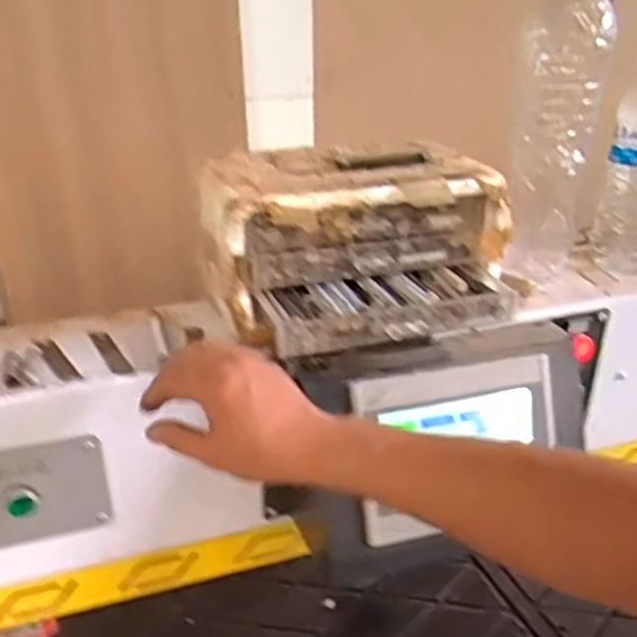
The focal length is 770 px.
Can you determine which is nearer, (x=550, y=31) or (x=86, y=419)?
(x=86, y=419)

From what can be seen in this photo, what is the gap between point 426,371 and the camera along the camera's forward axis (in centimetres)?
70.6

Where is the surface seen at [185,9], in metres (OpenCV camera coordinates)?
(-0.270, -0.614, 1.694)

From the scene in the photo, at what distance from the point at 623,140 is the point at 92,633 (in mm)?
872

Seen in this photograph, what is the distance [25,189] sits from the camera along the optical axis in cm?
168.1

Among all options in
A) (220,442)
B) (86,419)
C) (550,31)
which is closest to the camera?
(220,442)

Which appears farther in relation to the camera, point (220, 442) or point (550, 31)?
point (550, 31)

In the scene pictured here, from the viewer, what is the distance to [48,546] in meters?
0.697

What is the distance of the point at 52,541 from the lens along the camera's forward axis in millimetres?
695

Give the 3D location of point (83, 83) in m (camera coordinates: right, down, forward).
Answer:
(-0.476, -0.463, 1.663)

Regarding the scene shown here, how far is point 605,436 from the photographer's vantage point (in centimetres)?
90.7

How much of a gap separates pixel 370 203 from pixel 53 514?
15.76 inches

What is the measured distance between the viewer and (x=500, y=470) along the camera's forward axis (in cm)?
45.6

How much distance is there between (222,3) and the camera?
1.731 m

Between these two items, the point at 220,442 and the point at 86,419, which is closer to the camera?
the point at 220,442

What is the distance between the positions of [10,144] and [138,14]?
0.365 metres

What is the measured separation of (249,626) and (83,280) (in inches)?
39.11

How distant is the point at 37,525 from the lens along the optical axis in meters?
0.684

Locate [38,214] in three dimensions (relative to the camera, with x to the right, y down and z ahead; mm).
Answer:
(-595, -212, 1698)

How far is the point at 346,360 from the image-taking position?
2.280ft

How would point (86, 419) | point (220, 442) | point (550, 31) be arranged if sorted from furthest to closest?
1. point (550, 31)
2. point (86, 419)
3. point (220, 442)

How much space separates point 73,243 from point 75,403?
1.139m

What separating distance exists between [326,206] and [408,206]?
0.081 meters
